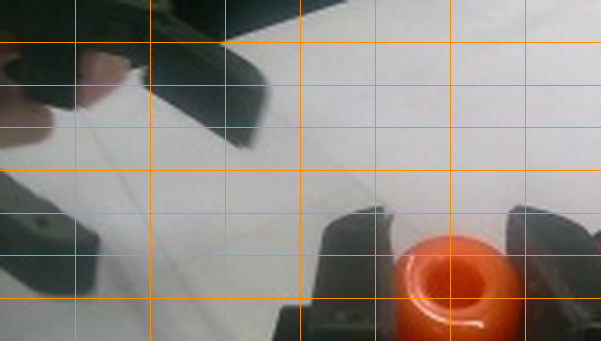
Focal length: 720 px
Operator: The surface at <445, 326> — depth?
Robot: 7.9 centimetres
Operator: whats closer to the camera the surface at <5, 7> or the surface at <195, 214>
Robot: The surface at <5, 7>
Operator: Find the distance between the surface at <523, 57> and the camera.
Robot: 42.0 centimetres
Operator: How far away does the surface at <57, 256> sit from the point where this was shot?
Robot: 16.2 centimetres
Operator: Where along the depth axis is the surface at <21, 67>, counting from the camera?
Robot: 23.1 centimetres
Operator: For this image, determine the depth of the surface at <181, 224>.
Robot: 33.9 centimetres
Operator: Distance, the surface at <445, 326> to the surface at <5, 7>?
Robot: 17.9 centimetres
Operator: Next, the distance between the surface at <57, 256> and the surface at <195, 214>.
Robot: 18.3 centimetres
